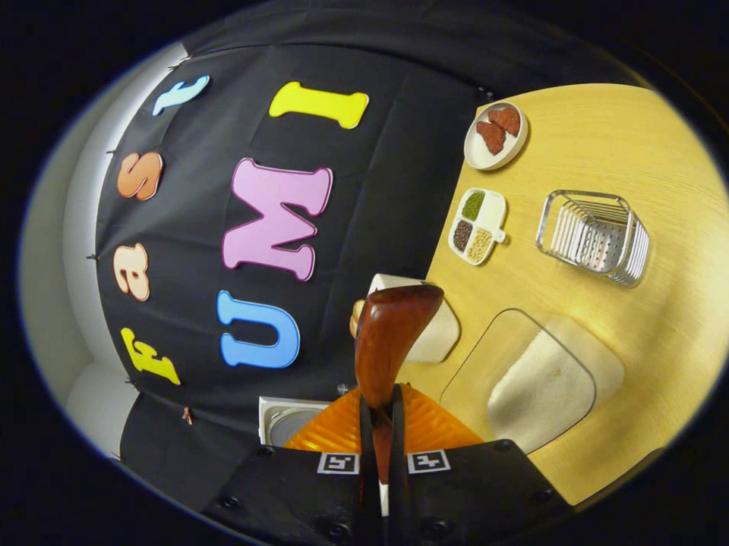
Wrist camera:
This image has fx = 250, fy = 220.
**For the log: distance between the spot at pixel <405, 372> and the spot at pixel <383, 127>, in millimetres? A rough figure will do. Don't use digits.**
Eight hundred thirty-one millimetres.

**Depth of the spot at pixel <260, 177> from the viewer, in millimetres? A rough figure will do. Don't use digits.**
Six hundred three millimetres.

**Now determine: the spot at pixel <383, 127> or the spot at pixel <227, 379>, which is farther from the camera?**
The spot at pixel <227, 379>.

